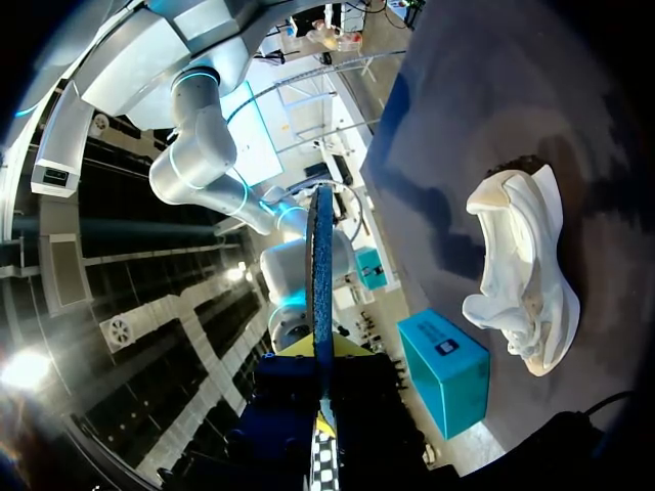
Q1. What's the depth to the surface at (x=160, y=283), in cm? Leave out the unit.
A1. 409.9

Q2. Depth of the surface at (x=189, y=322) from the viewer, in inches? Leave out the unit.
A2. 179.5

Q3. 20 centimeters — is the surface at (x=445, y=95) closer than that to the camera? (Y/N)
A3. N

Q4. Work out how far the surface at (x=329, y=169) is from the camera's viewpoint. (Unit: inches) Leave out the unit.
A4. 159.4

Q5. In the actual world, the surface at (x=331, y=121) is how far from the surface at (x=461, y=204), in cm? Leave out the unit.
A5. 406.3

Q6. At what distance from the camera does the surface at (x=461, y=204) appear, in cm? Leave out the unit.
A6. 35.2

